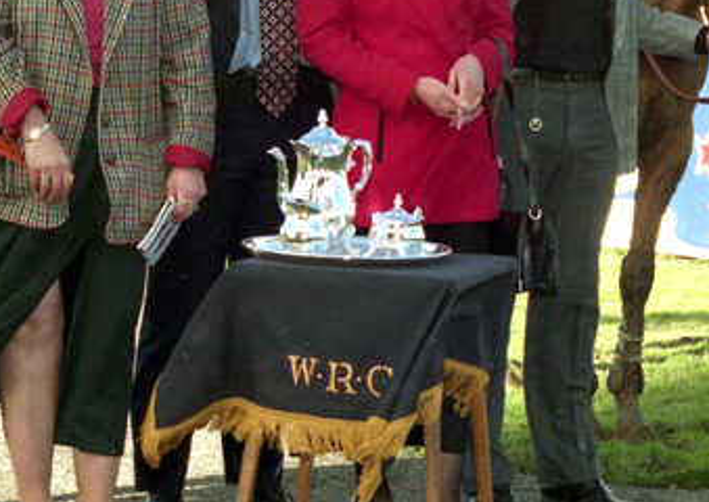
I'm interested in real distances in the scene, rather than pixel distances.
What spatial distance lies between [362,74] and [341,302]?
1021 mm

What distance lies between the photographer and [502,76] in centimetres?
477

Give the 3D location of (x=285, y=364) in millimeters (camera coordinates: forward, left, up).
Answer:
(3730, 146, -242)

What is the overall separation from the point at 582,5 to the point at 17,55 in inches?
68.6

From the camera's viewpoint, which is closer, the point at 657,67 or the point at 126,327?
the point at 126,327

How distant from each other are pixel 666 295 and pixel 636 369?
131 inches

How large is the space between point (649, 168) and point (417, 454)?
1370 mm

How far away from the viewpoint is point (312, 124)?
5.12 meters

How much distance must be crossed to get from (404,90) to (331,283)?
92cm

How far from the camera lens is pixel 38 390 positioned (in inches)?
190

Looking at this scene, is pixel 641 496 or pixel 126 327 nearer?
pixel 126 327

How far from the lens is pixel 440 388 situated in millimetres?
3670

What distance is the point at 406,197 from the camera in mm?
4649

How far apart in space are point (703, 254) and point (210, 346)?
7543 mm

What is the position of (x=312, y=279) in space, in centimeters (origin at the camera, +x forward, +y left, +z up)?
(372, 9, -6)

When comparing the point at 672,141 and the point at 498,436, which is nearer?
the point at 498,436

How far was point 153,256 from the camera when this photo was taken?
4.71 metres

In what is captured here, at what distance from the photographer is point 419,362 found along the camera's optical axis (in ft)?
11.8

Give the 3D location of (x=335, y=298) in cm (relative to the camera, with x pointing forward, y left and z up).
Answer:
(369, 4, -10)

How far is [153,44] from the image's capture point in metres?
4.70

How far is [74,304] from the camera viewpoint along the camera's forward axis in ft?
15.9
